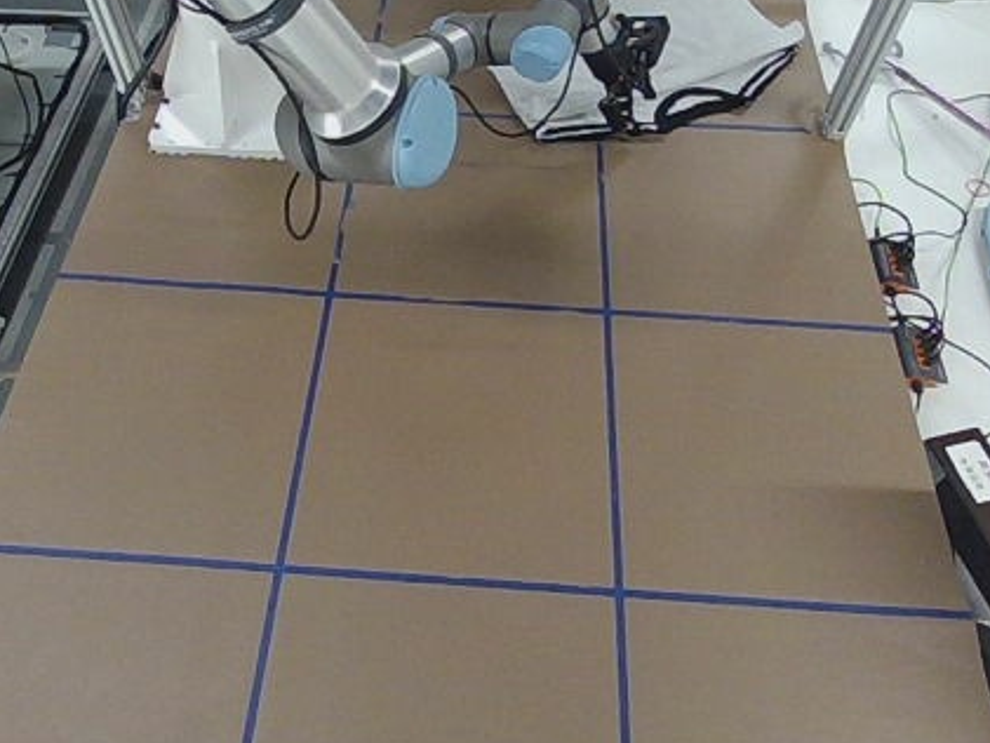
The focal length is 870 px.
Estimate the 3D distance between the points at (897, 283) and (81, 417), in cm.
122.9
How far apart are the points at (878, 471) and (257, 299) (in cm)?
85.8
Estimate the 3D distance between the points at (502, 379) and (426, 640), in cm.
35.6
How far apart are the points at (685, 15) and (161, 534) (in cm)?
128.7
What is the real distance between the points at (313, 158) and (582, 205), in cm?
54.5
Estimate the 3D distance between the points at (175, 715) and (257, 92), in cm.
94.0
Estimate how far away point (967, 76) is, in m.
1.70
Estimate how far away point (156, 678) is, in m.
0.95
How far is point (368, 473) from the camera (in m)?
1.09
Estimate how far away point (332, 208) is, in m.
1.35
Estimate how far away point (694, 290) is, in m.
1.26
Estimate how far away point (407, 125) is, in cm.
86.4
